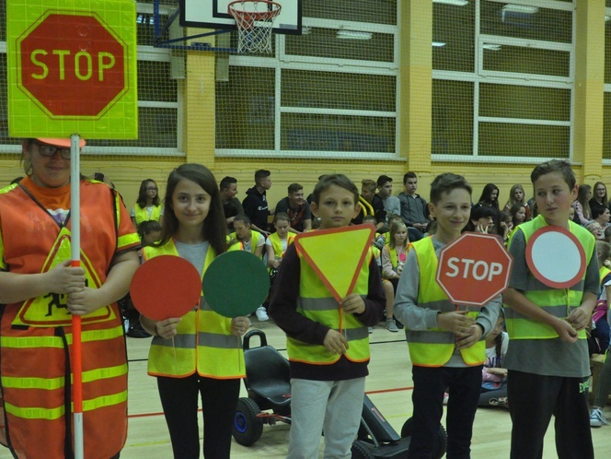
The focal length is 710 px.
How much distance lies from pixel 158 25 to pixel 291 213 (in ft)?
10.5

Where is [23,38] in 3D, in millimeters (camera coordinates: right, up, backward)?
(-885, 599, -2237)

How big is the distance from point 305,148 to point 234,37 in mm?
2078

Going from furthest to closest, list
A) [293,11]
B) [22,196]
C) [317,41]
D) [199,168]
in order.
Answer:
[317,41]
[293,11]
[199,168]
[22,196]

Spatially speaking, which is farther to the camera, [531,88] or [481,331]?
[531,88]

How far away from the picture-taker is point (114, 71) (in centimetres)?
232

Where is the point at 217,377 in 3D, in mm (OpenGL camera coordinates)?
(-322, -541, -2610)

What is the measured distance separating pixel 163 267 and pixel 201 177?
16.2 inches

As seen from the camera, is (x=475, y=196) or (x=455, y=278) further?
(x=475, y=196)

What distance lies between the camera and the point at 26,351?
2.28 meters

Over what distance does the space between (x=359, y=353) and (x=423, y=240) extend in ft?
1.90

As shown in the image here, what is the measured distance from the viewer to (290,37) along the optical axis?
1142 centimetres

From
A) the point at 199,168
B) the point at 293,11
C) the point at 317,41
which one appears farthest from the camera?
the point at 317,41

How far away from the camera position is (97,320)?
2.36 m

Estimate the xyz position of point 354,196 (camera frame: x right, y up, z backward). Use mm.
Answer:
(205, 136, -2972)

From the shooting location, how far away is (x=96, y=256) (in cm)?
237

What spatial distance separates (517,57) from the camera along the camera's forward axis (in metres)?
13.0

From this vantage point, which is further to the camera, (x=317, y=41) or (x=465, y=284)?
(x=317, y=41)

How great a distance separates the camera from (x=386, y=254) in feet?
28.9

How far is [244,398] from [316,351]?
5.15 ft

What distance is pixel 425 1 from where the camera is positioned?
11862mm

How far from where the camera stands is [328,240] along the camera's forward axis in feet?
9.38

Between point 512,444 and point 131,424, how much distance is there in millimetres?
2615
